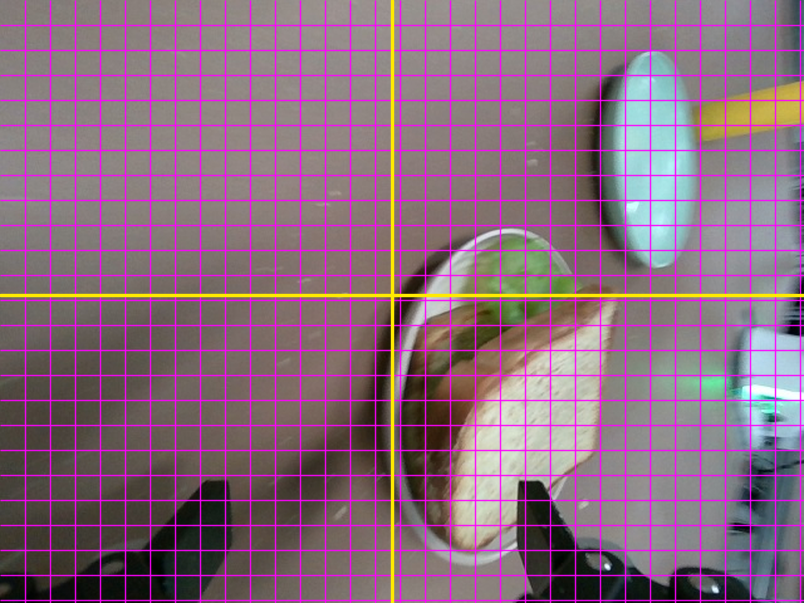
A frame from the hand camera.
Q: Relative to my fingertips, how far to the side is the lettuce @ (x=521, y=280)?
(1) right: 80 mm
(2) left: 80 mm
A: 1
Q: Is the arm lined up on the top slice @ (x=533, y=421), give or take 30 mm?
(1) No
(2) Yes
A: 1
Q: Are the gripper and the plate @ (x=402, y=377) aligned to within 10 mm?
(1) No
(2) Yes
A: 1
